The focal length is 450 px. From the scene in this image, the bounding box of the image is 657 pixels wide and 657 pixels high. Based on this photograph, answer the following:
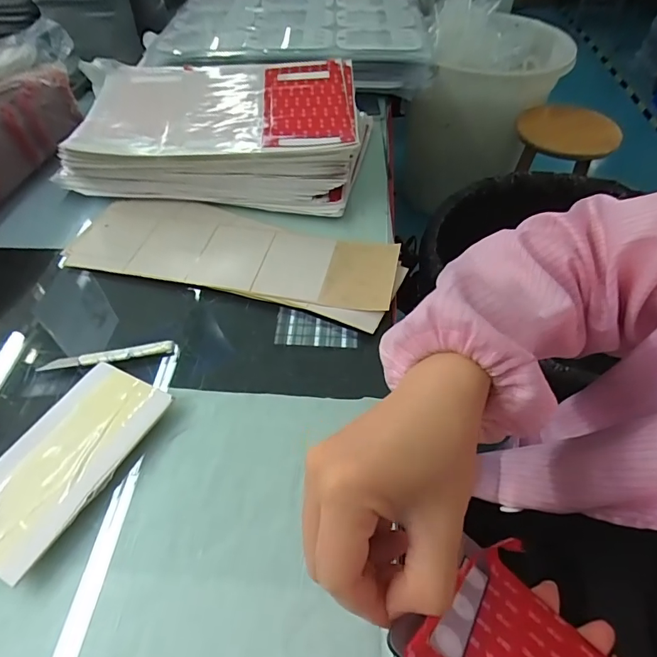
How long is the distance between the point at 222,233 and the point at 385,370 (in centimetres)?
29.9

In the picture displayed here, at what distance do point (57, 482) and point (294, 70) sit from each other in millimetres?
551

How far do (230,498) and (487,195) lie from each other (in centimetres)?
80.1

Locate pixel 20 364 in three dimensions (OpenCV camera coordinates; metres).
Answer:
(-0.938, 0.110, 1.384)

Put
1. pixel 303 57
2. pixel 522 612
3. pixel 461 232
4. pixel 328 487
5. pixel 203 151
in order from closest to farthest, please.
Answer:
pixel 328 487 < pixel 522 612 < pixel 203 151 < pixel 303 57 < pixel 461 232

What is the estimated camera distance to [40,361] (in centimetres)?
142.4

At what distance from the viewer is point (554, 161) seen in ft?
4.571

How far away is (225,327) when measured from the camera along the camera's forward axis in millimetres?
421

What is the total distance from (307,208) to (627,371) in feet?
1.127

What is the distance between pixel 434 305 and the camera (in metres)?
0.241

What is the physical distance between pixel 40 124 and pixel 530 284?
2.019ft

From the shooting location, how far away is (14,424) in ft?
1.790

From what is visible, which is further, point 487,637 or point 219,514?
point 219,514

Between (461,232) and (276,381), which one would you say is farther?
(461,232)

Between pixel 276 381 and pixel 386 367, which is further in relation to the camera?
pixel 276 381

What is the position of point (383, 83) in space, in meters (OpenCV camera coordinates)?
(0.083, -0.371, 0.689)

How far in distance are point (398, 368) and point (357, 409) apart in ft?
0.348

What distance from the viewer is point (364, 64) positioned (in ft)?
2.229

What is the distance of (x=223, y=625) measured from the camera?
273 millimetres

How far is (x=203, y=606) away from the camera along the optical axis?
0.280 meters

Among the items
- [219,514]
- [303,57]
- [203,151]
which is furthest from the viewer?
[303,57]

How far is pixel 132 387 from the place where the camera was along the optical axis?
36.6cm

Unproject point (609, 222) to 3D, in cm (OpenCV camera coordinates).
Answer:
(18.6, -7.0, 30.1)
